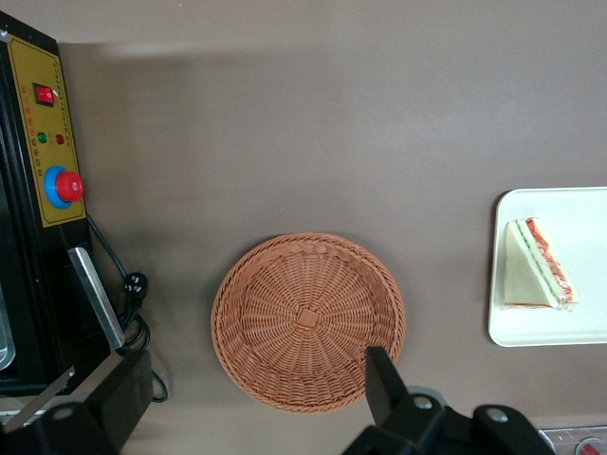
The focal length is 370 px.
(1) How far off is the sandwich at pixel (537,277) from whoever took this picture, in cm?
Solution: 52.2
(2) Range to the basket at pixel (307,320), in cm?
Solution: 59.5
(3) what depth is the spot at pixel (333,414) at
(Unit: cm)
Solution: 64.2
(4) Please determine whether the spot at pixel (32,191) is closer to the camera than the tray at pixel (568,326).
Solution: Yes
